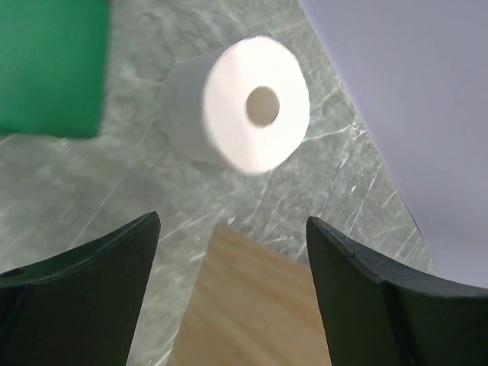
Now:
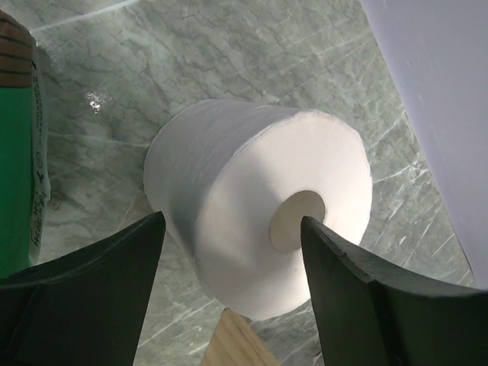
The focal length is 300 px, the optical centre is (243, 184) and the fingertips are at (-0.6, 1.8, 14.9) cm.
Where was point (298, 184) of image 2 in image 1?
[261, 81]
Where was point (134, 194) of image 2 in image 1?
[152, 118]
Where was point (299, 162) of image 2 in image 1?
[260, 67]
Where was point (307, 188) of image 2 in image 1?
[267, 86]
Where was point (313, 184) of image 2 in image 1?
[270, 84]
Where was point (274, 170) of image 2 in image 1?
[246, 68]
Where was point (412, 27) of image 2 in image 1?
[334, 16]
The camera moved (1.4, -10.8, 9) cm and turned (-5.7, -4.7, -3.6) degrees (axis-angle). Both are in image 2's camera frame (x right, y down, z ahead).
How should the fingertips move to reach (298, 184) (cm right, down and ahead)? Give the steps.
Match in image 1: (261, 81)
Lens distortion: small
Without the rotation = (261, 81) rotated by (5.7, 4.7, 3.6) degrees = (295, 47)
Shift in y = 47 - 184 = -137 px
Pixels from centre = 47 - 184 = -137 px
Depth = (focal length * move down - pixels from centre * move ahead) / shift = (300 * (-10.8) - (-137) * 9) / (-137) = (-3240 - (-1233)) / (-137) = -2007 / (-137) = 14.6 cm
Right of the camera = (x - centre x) * depth / focal length = (298 - 243) * 14.6 / 300 = 2.7 cm
Down from the camera = (y - centre y) * depth / focal length = (184 - 184) * 14.6 / 300 = 0.0 cm
From the fingertips = (right, down, depth) - fingertips = (2.7, 0.0, 14.6) - (-0.6, 1.8, 14.9) = (3.3, -1.8, -0.3) cm
Is that point where the fingertips would close? maybe
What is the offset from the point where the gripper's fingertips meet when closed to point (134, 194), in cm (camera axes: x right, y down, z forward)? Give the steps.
Match in image 1: (152, 118)
Lens distortion: small
Without the rotation = (152, 118) rotated by (5.7, 4.7, 3.6) degrees = (181, 83)
Shift in y = 83 - 194 = -111 px
Pixels from centre = 83 - 184 = -101 px
Depth = (focal length * move down - pixels from centre * move ahead) / shift = (300 * (-10.8) - (-101) * 9) / (-111) = (-3240 - (-909)) / (-111) = -2331 / (-111) = 21.0 cm
Right of the camera = (x - centre x) * depth / focal length = (134 - 243) * 21.0 / 300 = -7.6 cm
Down from the camera = (y - centre y) * depth / focal length = (194 - 184) * 21.0 / 300 = 0.7 cm
From the fingertips = (right, down, depth) - fingertips = (-7.6, 0.7, 21.0) - (-0.6, 1.8, 14.9) = (-7.0, -1.1, 6.1) cm
Is that point where the fingertips would close? no
